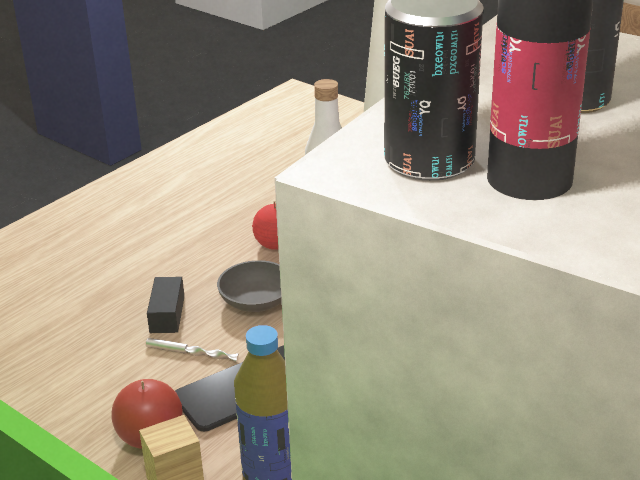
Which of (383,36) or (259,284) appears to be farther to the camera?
(259,284)

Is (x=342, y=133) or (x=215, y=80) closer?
(x=342, y=133)

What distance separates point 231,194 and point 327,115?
0.279 metres

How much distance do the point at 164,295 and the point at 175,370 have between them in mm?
113

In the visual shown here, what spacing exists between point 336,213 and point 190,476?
0.448 meters

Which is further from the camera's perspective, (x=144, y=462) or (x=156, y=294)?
(x=156, y=294)

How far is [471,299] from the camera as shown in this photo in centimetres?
73.3

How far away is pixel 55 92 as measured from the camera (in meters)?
3.231

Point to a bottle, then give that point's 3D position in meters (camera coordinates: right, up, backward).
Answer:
(263, 408), at (-0.054, -0.160, -1.044)

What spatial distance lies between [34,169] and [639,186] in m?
2.672

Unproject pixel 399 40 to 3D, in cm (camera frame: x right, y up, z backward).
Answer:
(5.3, 13.2, -72.9)

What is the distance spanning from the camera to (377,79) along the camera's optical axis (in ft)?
3.819

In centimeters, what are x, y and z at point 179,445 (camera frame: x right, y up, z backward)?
(-13.9, -20.3, -108.3)

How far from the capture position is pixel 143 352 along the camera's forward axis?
1.314 meters

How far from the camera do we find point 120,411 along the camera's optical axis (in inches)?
44.99

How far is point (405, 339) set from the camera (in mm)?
787

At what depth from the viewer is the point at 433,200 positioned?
75.6 centimetres

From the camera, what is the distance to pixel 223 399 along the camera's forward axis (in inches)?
48.29
